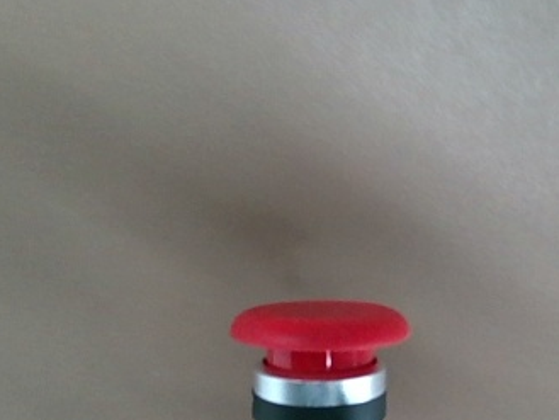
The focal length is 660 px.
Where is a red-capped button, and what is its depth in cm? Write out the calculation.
Pixel: (313, 337)
Opposite edges: (238, 340), (401, 340)
Span in pixels = 401 - 238 = 163 px
Real span ≈ 3.5 cm
Distance from the camera = focal length * real span / span in pixels = 660 * 3.5 / 163 = 14.2 cm
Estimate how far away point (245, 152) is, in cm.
23.4
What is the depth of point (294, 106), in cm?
23.0
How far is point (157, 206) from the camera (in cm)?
24.0
